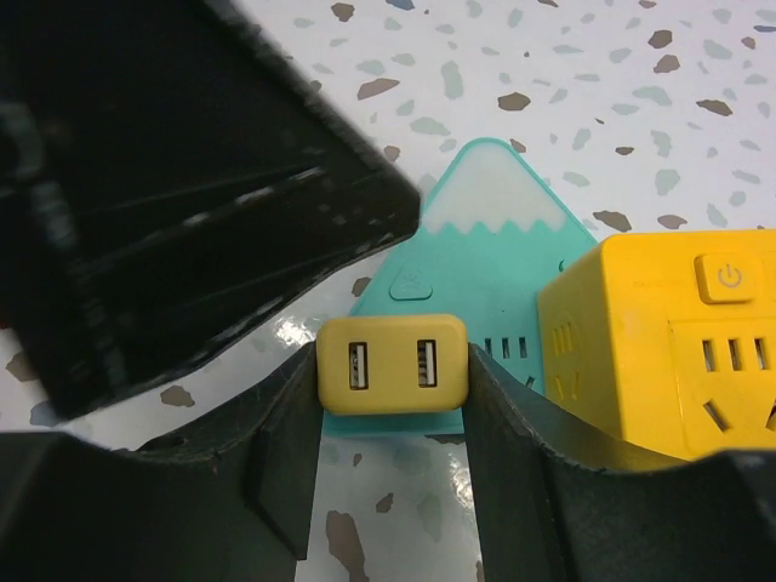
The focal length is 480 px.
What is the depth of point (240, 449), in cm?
7.2
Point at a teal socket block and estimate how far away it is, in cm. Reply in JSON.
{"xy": [486, 218], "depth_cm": 18.3}
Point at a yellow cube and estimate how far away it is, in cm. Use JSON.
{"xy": [679, 352], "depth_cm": 11.1}
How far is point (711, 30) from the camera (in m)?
0.297
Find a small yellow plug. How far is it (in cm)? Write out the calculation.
Position in the image: (392, 363)
Edge pixels: (318, 367), (467, 362)
Span in the image = √((467 − 318)² + (367 − 362)²) = 149 px
True span ≈ 3.9 cm
Depth = focal length × true span ÷ span in the image = 480 × 3.9 ÷ 149 = 12.6 cm
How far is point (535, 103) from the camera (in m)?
0.271
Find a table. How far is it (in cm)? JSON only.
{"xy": [606, 74], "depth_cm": 28.1}
